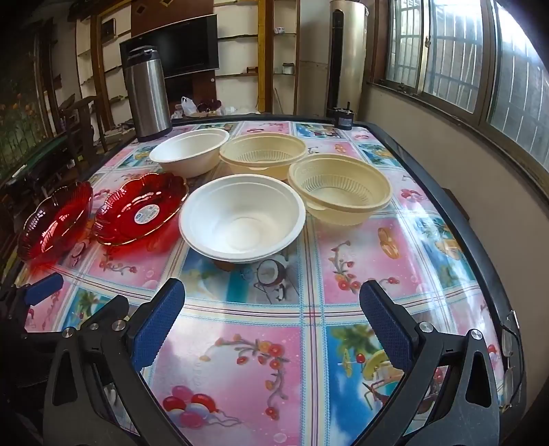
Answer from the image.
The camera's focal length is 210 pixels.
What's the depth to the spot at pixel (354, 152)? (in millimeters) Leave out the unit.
436
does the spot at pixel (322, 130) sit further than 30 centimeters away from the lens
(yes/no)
yes
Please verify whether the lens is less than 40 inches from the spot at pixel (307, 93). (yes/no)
no
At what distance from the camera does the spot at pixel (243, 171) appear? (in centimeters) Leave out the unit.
29.8
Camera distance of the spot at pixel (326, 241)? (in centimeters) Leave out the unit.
24.6
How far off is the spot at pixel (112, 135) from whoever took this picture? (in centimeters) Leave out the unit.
201.3
